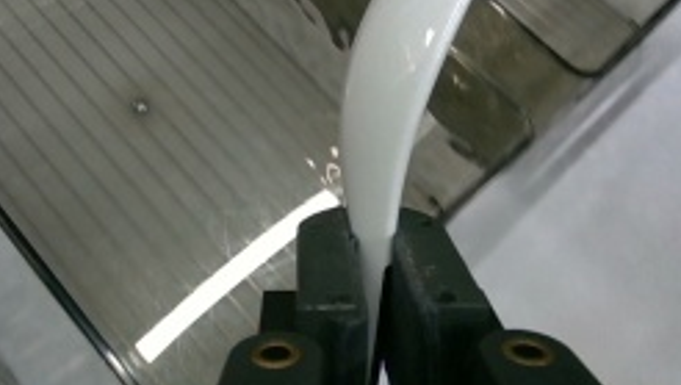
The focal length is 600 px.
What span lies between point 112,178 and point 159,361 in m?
0.079

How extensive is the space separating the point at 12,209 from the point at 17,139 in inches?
1.25

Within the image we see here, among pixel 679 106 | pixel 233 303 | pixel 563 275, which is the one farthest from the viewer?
pixel 679 106

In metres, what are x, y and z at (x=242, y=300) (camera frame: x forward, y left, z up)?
(0.233, 0.039, -0.043)

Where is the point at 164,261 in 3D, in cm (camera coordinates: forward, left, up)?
(23.4, 7.0, -2.8)

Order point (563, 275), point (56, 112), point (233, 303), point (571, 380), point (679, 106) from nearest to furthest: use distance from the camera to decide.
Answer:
point (571, 380), point (233, 303), point (56, 112), point (563, 275), point (679, 106)

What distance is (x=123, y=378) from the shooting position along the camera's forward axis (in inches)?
8.28

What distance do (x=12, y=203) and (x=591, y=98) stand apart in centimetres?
28.5

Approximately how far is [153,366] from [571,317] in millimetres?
177

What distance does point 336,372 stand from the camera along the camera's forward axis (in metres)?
0.077

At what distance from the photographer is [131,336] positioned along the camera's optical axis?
0.217m

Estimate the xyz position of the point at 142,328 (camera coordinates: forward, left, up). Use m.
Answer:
(0.220, 0.074, -0.051)

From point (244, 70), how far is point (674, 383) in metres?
0.237

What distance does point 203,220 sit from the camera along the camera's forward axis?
0.245m

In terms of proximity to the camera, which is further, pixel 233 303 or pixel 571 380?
pixel 233 303

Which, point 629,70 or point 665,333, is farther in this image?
point 629,70

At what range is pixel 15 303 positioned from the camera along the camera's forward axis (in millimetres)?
215

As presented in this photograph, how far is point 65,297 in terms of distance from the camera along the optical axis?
219 millimetres

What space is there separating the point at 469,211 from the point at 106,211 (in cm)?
15.8

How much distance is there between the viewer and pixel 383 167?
0.093 meters

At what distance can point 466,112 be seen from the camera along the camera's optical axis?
0.226 meters

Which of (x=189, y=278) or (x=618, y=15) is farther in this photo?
(x=618, y=15)

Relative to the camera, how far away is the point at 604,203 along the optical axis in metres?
0.297
